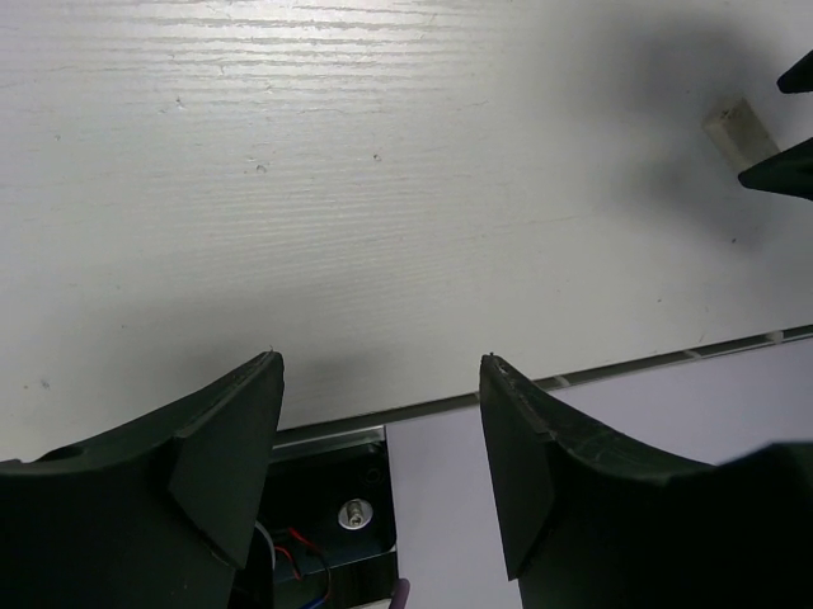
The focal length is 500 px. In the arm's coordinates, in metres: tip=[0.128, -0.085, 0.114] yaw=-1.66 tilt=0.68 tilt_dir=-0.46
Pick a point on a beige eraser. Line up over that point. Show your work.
Beige eraser: pixel (734, 127)
Spot straight below the gripper: (326, 289)
Offset right in the image ≈ 0.223 m
Offset up in the image ≈ 0.081 m
Image right, in the arm's axes = (cos(yaw), sin(yaw)) = (cos(-1.66), sin(-1.66)) = (-0.089, -0.996)
Image up, in the arm's axes = (-sin(yaw), cos(yaw)) = (0.996, -0.089)
Move = offset right × image right + offset up × image up = 0.223 × (-0.089, -0.996) + 0.081 × (0.996, -0.089) = (0.061, -0.229) m
Goal = tip + move = (0.128, -0.085) + (0.061, -0.229) = (0.189, -0.314) m
Distance to move = √(0.061² + (-0.229)²) = 0.237 m
Lined up before the move (within 0.02 m)? 0.237 ≥ 0.02, so no
